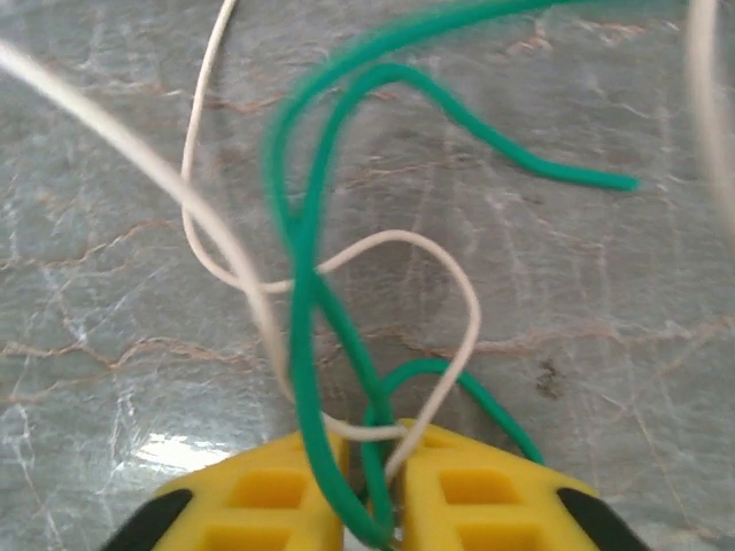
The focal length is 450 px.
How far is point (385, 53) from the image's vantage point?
0.303ft

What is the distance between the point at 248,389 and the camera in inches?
3.89

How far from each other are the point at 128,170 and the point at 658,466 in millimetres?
133

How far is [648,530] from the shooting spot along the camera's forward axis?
101 mm

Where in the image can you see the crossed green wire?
[301, 299]

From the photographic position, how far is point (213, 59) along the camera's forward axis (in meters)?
0.093

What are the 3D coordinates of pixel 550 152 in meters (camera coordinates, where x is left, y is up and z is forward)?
(-0.038, 0.025, 0.094)

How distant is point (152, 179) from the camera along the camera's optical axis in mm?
95

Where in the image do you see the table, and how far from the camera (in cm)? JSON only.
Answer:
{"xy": [597, 299], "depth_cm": 9.7}

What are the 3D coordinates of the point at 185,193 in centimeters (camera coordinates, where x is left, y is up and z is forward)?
(4.0, 1.7, 9.5)

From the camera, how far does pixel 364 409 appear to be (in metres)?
0.099

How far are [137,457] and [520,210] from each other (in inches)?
3.97

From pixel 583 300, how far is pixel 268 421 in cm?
7.4

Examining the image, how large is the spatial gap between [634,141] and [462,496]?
0.258 ft

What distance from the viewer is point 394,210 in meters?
0.095

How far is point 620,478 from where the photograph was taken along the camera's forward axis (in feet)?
0.328
